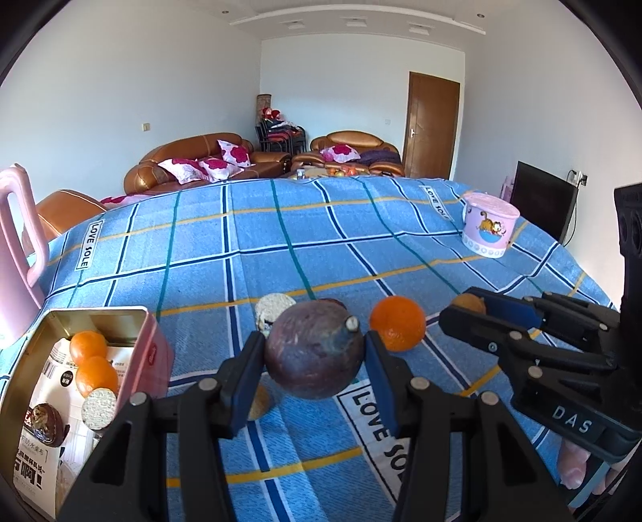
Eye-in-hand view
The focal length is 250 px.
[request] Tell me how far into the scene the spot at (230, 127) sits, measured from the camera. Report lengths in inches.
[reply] 121.1 inches.
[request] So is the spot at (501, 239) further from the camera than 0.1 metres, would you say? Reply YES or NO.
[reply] YES.
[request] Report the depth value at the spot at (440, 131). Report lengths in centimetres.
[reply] 321.3 centimetres.
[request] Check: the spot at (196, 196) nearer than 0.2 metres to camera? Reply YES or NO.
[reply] NO.
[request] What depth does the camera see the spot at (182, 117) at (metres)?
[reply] 2.194 metres.
